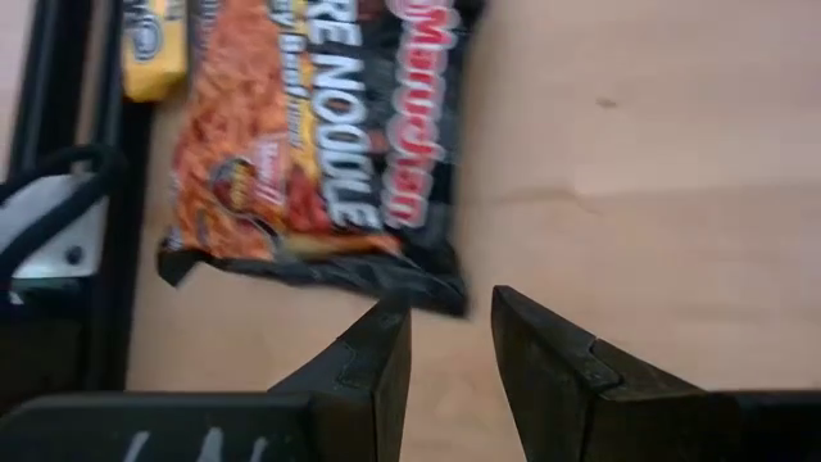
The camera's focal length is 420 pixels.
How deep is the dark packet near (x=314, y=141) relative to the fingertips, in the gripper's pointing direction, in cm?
About 5.4 centimeters, forward only.
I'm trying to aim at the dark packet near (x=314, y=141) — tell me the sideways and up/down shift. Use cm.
4.6 centimeters to the left and 3.6 centimeters up should do it.
